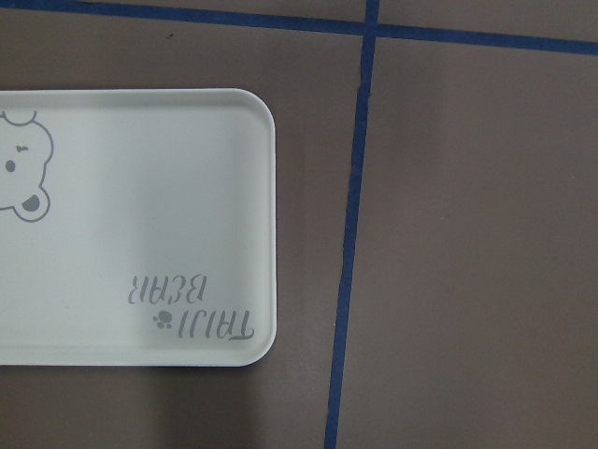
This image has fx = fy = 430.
Q1. Estimate depth: the spot at column 264, row 277.
A1. 356 millimetres

Q2. need distance the spot at column 62, row 217 to the spot at column 264, row 277
A2. 174 millimetres

Q3. What distance is the spot at column 537, row 185 from the camera at?
A3. 350 millimetres

Q4. depth from camera for the spot at column 92, row 142
A4. 351 millimetres

Q5. Report the depth value at the spot at column 20, row 310.
A5. 362 millimetres

Q6. Tell me the distance between the camera and the spot at column 404, row 244.
A6. 355 millimetres

